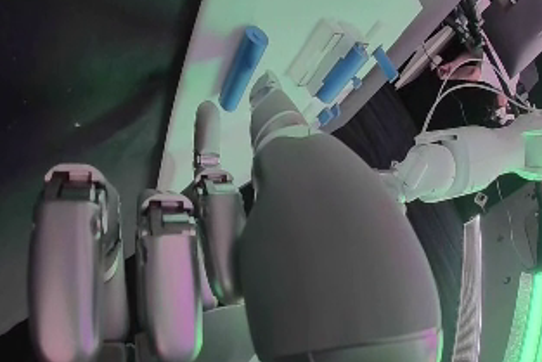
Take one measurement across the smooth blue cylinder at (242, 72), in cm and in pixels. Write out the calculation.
True size ≈ 4.8 cm
Edges: (227, 110), (259, 30)
Size in the image = sqrt((259 - 227)^2 + (110 - 30)^2) = 86 px
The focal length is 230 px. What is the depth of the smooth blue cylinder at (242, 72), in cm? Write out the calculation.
Depth = focal length * true size / size in the image = 230 * 4.8 / 86 = 12.8 cm
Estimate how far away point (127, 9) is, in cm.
7.9
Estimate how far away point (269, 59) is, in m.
0.164
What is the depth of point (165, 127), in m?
0.158
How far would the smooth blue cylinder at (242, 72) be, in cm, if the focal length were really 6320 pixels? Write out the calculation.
Depth = focal length * true size / size in the image = 6320 * 4.8 / 86 = 352.7 cm
